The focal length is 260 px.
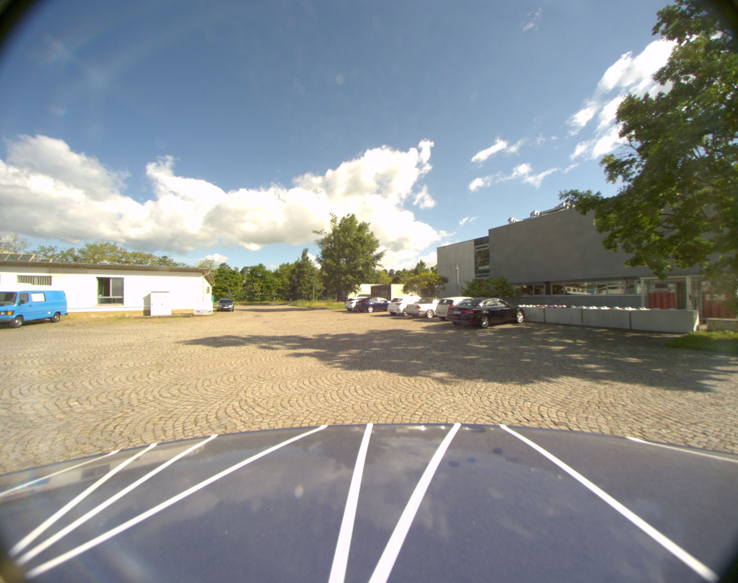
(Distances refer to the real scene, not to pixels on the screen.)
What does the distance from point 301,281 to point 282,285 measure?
49.7ft

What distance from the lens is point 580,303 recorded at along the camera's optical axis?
2139 cm

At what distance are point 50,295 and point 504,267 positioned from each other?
36.2m

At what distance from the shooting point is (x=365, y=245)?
30542 mm

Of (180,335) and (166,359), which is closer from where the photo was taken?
(166,359)

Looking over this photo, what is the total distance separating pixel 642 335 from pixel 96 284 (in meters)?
33.6

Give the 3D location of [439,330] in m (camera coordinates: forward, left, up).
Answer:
(12.76, -3.41, -1.78)

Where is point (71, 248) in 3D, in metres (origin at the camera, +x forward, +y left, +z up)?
(53.75, 62.05, 9.56)

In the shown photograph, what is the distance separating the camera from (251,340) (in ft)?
37.2

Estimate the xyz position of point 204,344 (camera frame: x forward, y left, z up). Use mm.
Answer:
(10156, 6514, -1975)

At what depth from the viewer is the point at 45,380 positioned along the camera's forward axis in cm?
563

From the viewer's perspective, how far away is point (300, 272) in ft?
205

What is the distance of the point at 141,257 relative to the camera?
58.8m

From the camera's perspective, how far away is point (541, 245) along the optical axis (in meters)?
23.9

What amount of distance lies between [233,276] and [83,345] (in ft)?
218

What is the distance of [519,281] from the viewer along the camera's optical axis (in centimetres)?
2575

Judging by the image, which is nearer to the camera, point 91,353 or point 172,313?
point 91,353

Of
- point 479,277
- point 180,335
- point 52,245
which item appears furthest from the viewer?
point 52,245

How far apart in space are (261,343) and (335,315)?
12.0 metres

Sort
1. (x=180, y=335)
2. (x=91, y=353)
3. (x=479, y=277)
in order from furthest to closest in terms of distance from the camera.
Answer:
(x=479, y=277) → (x=180, y=335) → (x=91, y=353)

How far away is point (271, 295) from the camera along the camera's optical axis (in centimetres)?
7162

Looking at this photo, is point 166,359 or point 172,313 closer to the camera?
point 166,359

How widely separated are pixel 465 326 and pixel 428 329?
6.45ft
